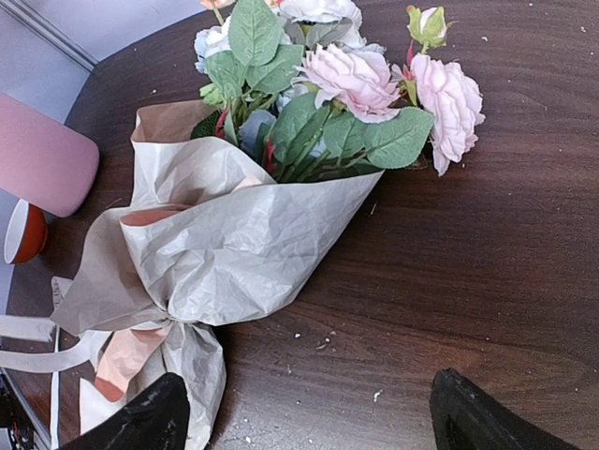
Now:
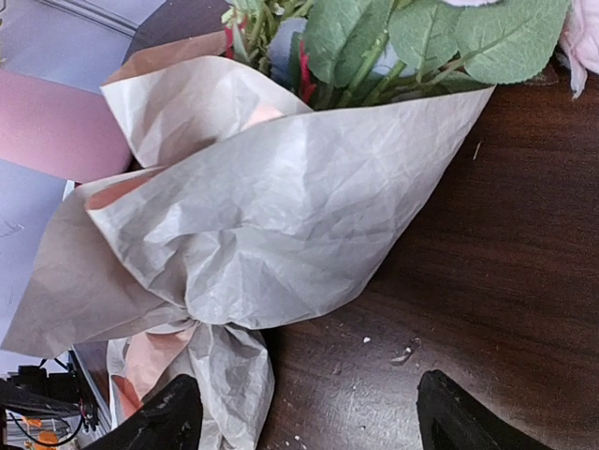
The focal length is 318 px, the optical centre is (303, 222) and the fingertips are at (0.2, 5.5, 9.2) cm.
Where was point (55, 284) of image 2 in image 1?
[93, 276]
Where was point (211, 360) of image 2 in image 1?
[183, 351]
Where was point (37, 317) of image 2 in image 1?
[80, 298]
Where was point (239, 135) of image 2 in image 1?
[235, 192]
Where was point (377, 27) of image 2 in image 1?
[316, 127]
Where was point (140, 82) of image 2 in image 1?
[170, 148]
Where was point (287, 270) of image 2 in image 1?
[247, 280]
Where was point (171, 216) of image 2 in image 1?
[180, 237]
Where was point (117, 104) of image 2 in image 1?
[147, 157]
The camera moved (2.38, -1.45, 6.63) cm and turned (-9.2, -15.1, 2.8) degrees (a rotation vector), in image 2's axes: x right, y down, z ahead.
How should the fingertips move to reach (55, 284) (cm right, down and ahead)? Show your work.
Match in image 1: (93, 276)
Lens distortion: too large to triangulate
Estimated depth ≈ 8.7 cm
Right of the camera ≈ -8.7 cm
Down from the camera ≈ 2.2 cm
Offset = (right, down, depth) − fingertips = (-8.7, 2.2, 8.7) − (0.2, 5.5, 9.2) = (-8.9, -3.3, -0.5) cm
Between the fingers? no
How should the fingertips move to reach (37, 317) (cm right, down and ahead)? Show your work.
Match in image 1: (80, 298)
Lens distortion: too large to triangulate
Estimated depth ≈ 8.0 cm
Right of the camera ≈ -9.2 cm
Down from the camera ≈ 3.3 cm
Offset = (right, down, depth) − fingertips = (-9.2, 3.3, 8.0) − (0.2, 5.5, 9.2) = (-9.4, -2.2, -1.2) cm
Between the fingers? no
